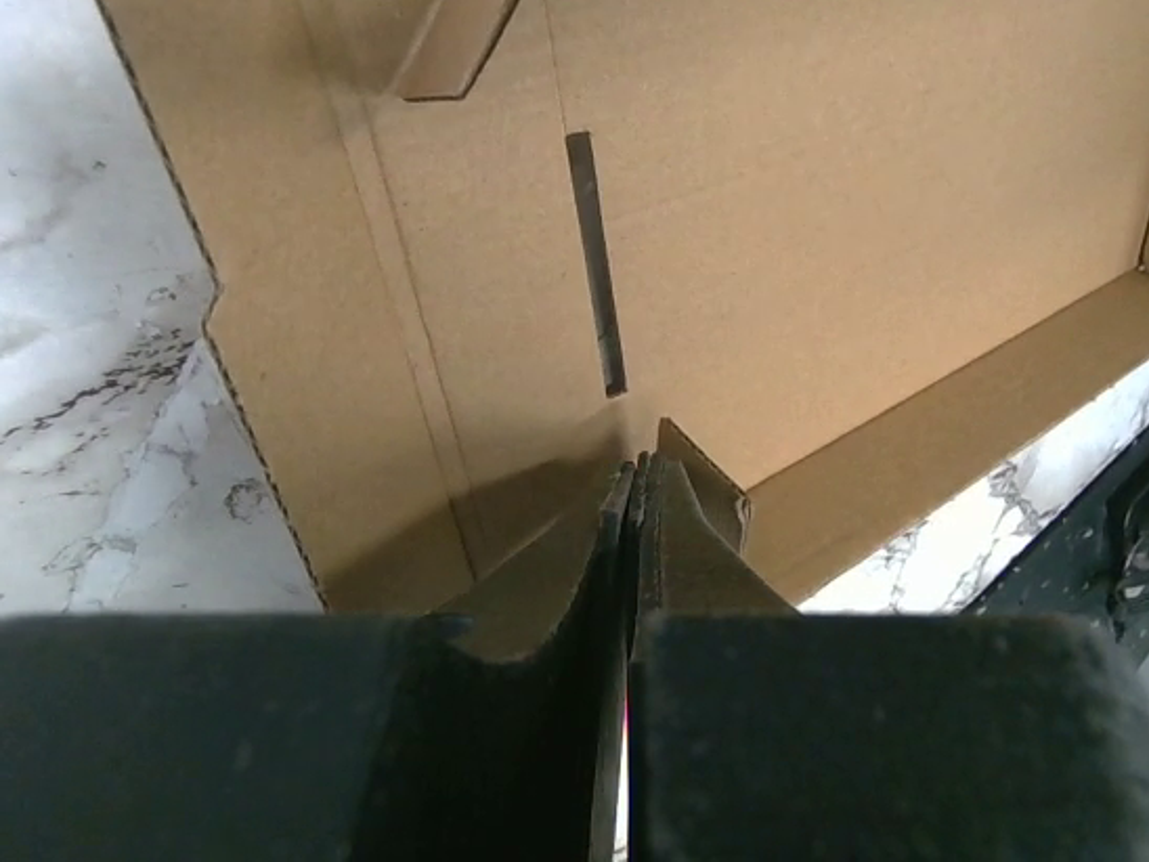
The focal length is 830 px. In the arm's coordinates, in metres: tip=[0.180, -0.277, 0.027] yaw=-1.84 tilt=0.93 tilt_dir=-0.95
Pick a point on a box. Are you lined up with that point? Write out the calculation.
Box: pixel (841, 160)
Where the gripper would land if it went straight down: (639, 471)
Error right in the image: about 0.054 m
Error up in the image: about 0.056 m
Image right, in the arm's axes = (cos(yaw), sin(yaw)) = (cos(-1.84), sin(-1.84)) = (-0.266, -0.964)
Image up, in the arm's axes = (-sin(yaw), cos(yaw)) = (0.964, -0.266)
Move = error right * image right + error up * image up = 0.054 * (-0.266, -0.964) + 0.056 * (0.964, -0.266) = (0.040, -0.067) m
Goal = tip + move = (0.180, -0.277) + (0.040, -0.067) = (0.220, -0.344) m
Distance to move = sqrt(0.040^2 + (-0.067)^2) = 0.078 m
Lined up (within 0.02 m)? 0.078 >= 0.02, so no
